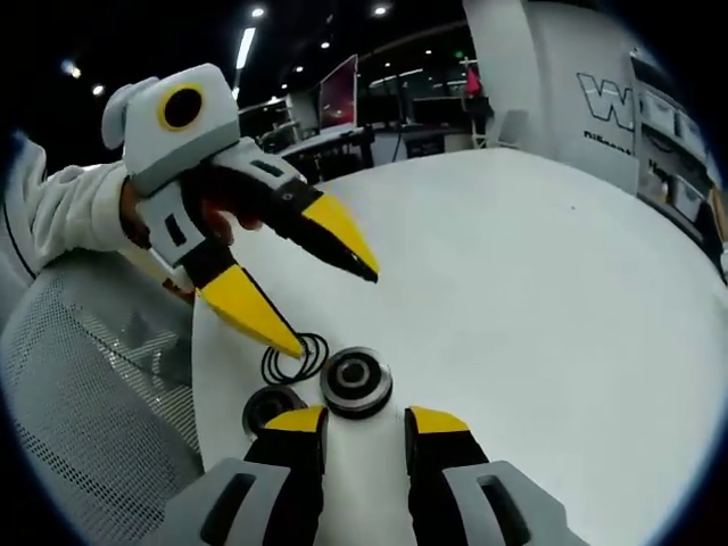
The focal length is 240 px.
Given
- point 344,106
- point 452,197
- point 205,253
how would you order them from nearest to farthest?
point 205,253 → point 452,197 → point 344,106

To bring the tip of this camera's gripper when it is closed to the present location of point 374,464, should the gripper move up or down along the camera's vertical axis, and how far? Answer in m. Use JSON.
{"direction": "down", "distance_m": 0.033}

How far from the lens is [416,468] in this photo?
0.065m

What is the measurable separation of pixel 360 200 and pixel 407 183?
0.398ft

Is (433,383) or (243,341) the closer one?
(433,383)

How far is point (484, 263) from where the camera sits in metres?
0.222

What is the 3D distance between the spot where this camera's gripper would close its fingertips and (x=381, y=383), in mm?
10

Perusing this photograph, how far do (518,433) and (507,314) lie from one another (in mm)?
97

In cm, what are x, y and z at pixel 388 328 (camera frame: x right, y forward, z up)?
(1.6, 18.0, -3.0)

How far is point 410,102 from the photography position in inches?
99.53

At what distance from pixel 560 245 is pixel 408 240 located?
0.199 meters

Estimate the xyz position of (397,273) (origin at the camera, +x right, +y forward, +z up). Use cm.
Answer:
(2.9, 22.9, 1.5)

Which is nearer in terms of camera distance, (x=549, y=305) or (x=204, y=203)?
(x=204, y=203)

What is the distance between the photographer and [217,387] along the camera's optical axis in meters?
0.153

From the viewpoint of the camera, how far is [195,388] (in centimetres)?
15.3

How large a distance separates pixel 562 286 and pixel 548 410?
0.133 meters

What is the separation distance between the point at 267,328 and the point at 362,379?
6.5 cm

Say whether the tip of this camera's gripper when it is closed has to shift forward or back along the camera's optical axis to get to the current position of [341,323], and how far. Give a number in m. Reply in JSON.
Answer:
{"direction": "forward", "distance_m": 0.064}

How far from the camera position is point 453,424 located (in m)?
0.081

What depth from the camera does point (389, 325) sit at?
0.594ft

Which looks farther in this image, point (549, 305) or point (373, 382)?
point (549, 305)

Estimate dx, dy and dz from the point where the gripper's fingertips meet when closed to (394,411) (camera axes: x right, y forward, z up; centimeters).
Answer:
(1.2, 0.4, -1.1)

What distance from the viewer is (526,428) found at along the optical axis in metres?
0.101

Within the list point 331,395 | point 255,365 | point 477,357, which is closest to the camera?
point 331,395

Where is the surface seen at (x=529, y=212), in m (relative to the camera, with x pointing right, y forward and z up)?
(0.254, 0.302, 0.121)

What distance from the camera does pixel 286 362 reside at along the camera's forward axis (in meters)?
0.168

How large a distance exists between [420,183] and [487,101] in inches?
84.81
